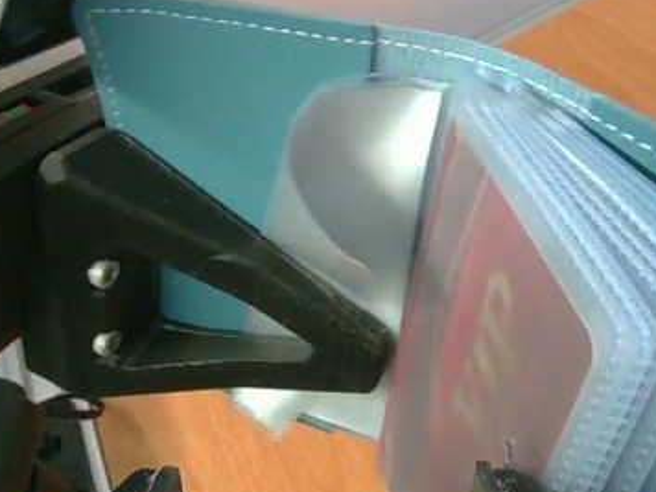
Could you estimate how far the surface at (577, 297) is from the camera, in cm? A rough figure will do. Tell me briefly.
8 centimeters from the camera.
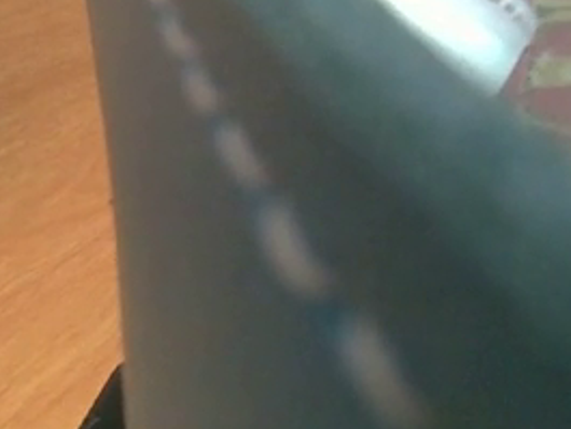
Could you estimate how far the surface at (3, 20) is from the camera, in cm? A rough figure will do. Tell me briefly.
61 centimeters from the camera.
